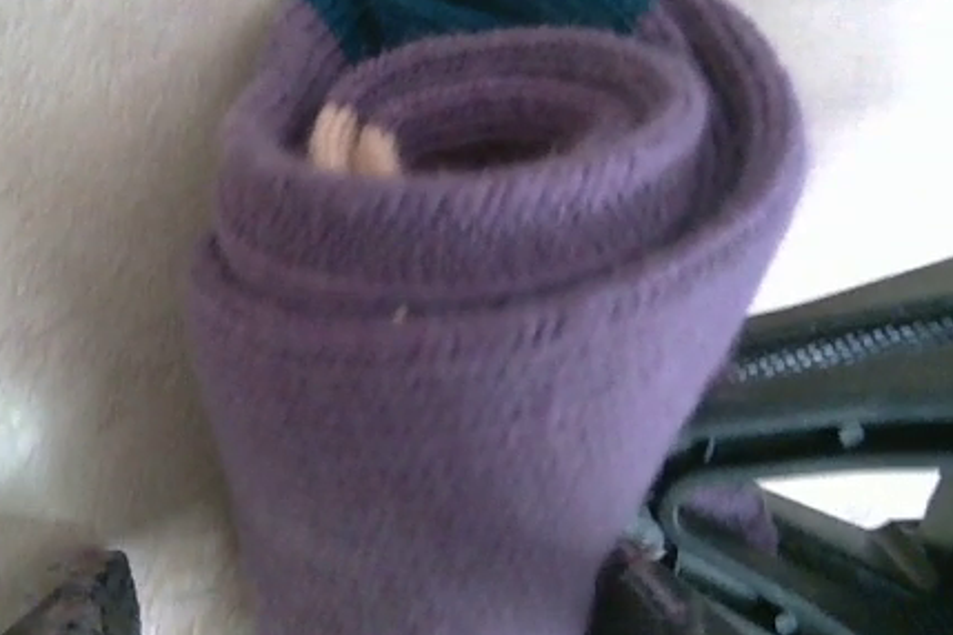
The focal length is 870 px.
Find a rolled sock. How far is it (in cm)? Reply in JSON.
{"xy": [492, 363], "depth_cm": 6.3}
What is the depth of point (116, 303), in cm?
9.3
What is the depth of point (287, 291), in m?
0.071
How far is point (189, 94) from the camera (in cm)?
9.5
